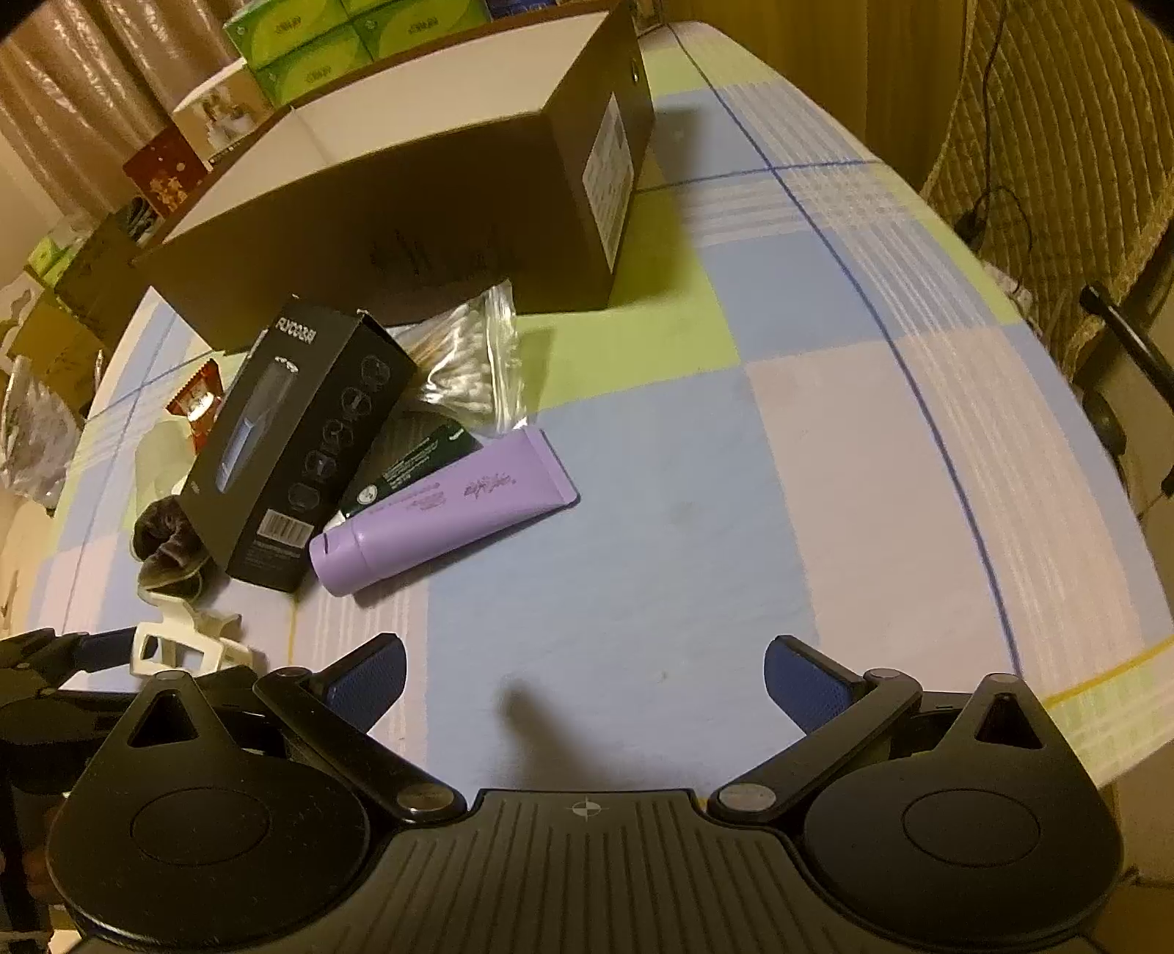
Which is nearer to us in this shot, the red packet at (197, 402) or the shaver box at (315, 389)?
The shaver box
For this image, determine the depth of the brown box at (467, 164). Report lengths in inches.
7.8 in
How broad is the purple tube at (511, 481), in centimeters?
3.2 cm
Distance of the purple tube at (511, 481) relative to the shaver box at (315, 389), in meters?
0.092 m
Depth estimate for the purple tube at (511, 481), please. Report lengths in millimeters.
222 mm
